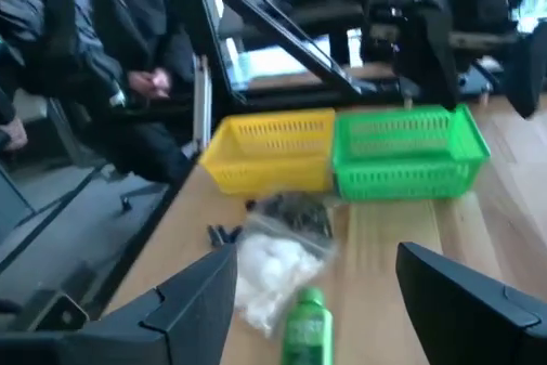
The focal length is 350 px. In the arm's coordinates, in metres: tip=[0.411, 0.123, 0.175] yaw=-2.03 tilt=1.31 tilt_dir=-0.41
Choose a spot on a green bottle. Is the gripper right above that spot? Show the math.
Green bottle: pixel (304, 336)
Spot straight below the gripper: below the picture
Error right in the picture ≈ -0.029 m
Error up in the picture ≈ 0.068 m
Picture right, in the arm's axes = (cos(yaw), sin(yaw)) = (cos(-2.03), sin(-2.03)) = (-0.443, -0.896)
Picture up, in the arm's axes = (-sin(yaw), cos(yaw)) = (0.896, -0.443)
Move = error right × picture right + error up × picture up = -0.029 × (-0.443, -0.896) + 0.068 × (0.896, -0.443) = (0.074, -0.004) m
New position = tip + move = (0.411, 0.123) + (0.074, -0.004) = (0.485, 0.119) m
Length of the move = √(0.074² + (-0.004)²) = 0.074 m
Lined up (within 0.02 m)? 0.074 ≥ 0.02, so no
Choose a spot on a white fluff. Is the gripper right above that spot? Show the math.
White fluff: pixel (273, 265)
Spot straight below the gripper: below the picture
Error right in the picture ≈ -0.053 m
Error up in the picture ≈ 0.134 m
Picture right, in the arm's axes = (cos(yaw), sin(yaw)) = (cos(-2.03), sin(-2.03)) = (-0.443, -0.896)
Picture up, in the arm's axes = (-sin(yaw), cos(yaw)) = (0.896, -0.443)
Move = error right × picture right + error up × picture up = -0.053 × (-0.443, -0.896) + 0.134 × (0.896, -0.443) = (0.144, -0.012) m
New position = tip + move = (0.411, 0.123) + (0.144, -0.012) = (0.555, 0.111) m
Length of the move = √(0.144² + (-0.012)²) = 0.144 m
Lined up (within 0.02 m)? 0.144 ≥ 0.02, so no
